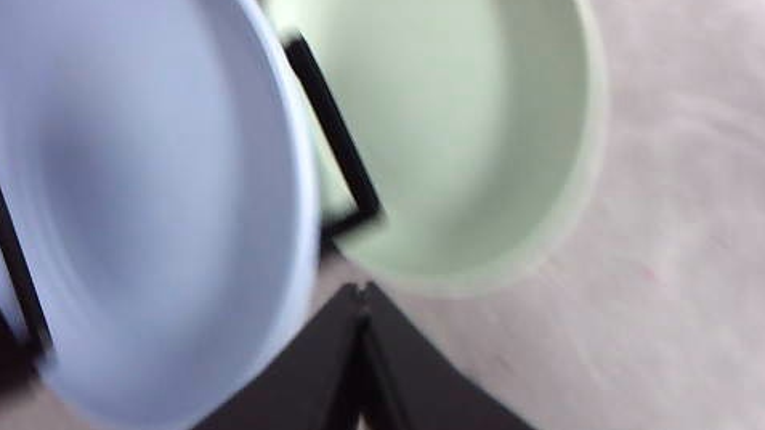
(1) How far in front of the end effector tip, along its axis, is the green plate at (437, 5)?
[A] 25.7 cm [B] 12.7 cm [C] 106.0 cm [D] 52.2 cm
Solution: A
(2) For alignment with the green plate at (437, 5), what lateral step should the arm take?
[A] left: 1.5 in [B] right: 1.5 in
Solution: B
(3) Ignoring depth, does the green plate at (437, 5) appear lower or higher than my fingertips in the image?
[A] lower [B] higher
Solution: B
